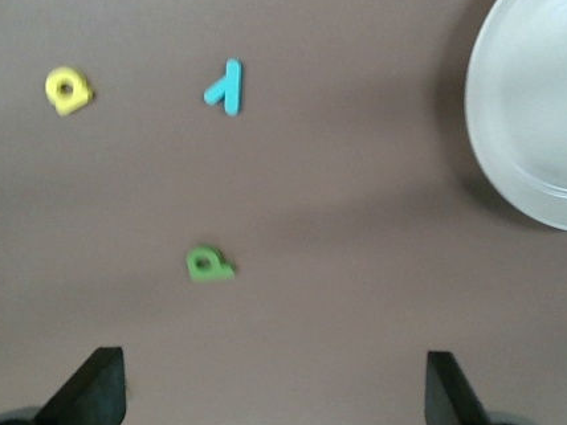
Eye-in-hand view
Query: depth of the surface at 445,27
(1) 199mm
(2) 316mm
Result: 2
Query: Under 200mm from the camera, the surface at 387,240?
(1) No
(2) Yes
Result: 1
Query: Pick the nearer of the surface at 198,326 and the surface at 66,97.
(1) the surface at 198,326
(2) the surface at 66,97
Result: 2
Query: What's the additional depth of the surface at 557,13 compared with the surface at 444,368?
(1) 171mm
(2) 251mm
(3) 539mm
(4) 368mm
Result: 1
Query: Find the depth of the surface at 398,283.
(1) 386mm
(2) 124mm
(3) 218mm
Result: 1
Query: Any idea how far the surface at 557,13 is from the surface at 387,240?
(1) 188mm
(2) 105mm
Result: 1
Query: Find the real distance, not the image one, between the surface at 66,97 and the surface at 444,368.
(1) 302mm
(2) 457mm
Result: 1
